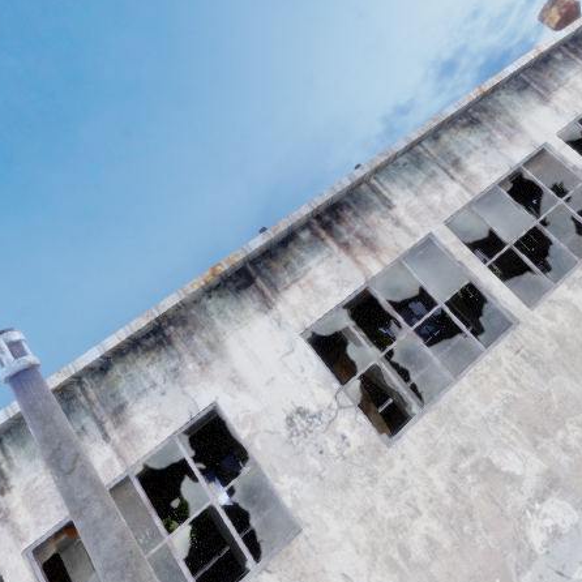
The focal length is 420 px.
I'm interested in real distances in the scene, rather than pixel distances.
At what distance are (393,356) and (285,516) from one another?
13359 mm

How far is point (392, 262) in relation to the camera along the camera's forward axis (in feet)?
29.7

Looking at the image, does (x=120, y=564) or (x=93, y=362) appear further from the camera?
(x=93, y=362)

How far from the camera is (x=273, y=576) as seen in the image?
24.1 ft

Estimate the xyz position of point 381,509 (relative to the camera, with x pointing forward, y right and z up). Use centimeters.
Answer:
(758, 159, -371)

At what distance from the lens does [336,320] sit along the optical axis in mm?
11122

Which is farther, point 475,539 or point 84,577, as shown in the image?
point 84,577

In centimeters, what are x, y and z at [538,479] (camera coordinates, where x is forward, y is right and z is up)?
(766, 444, -333)

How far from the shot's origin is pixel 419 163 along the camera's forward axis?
31.6 feet

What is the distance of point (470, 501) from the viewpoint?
7.58 m

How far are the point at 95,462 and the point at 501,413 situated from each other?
7424mm

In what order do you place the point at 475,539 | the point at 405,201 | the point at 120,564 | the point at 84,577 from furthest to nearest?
the point at 84,577, the point at 405,201, the point at 475,539, the point at 120,564

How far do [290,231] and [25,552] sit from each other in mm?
7194

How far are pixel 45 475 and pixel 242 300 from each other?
4470 mm

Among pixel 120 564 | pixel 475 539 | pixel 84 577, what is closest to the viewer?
pixel 120 564

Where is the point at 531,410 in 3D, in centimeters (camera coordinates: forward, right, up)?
(799, 459, -223)

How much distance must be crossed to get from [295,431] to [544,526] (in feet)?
15.0

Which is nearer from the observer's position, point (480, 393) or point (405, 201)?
point (480, 393)

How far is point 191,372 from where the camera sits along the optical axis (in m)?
8.31

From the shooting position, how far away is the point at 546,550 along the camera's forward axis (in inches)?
290

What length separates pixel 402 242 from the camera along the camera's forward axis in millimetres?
9037

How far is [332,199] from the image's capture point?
29.6 ft

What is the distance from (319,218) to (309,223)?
0.25 m
